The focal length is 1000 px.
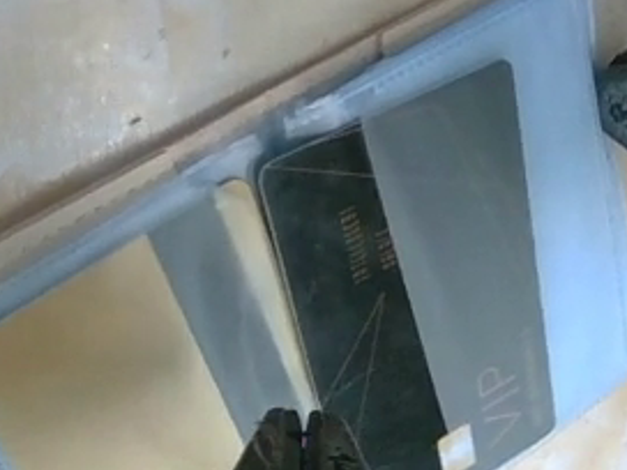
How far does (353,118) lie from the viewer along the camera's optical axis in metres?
0.17

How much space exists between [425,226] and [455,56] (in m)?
0.03

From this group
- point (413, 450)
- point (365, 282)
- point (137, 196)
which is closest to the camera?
point (137, 196)

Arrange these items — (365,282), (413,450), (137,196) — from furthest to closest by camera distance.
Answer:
(413,450) > (365,282) > (137,196)

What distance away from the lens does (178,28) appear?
155mm

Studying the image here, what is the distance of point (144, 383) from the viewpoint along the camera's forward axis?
0.543 feet

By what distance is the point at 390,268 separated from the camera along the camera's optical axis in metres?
0.19

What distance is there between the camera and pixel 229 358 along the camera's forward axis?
17.4 centimetres

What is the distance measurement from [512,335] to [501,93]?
55mm

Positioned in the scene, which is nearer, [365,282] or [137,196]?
[137,196]

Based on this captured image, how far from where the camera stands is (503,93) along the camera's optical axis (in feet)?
0.61

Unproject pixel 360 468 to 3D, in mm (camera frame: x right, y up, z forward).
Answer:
(6, -28, 118)

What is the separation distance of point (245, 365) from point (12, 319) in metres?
0.04

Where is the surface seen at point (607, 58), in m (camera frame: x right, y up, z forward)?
(0.061, 0.036, 0.209)

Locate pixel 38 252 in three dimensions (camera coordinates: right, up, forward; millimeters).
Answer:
(-41, -3, 148)

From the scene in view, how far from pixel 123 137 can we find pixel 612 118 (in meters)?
0.10

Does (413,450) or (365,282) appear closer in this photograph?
(365,282)

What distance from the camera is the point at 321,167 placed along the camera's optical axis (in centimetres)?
17.1

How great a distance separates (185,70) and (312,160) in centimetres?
2.7

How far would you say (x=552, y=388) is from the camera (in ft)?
0.74

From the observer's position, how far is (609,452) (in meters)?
0.25

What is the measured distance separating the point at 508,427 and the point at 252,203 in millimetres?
90

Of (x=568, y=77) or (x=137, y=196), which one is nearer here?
(x=137, y=196)
